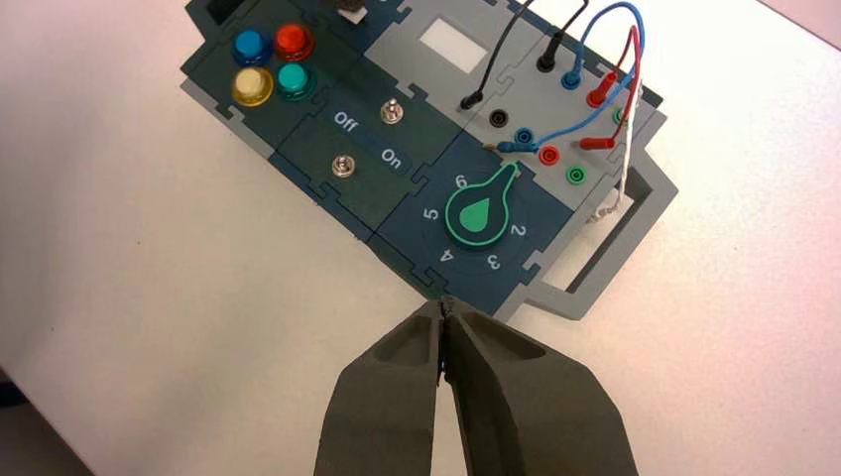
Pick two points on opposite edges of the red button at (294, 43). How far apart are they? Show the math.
Physical span ≈ 2.9 cm
Edge pixels: (275, 43), (313, 43)
Apparent span = 313 − 275 = 38 px
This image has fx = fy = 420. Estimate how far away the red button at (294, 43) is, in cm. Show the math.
Distance = focal length × physical span ÷ apparent span = 420 × 2.9 ÷ 38 = 32.1 cm
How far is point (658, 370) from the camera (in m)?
0.35
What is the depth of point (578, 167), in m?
0.29
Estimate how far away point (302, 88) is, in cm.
31.7
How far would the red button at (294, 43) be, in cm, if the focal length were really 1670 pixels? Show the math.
Distance = focal length × physical span ÷ apparent span = 1670 × 2.9 ÷ 38 = 127.4 cm
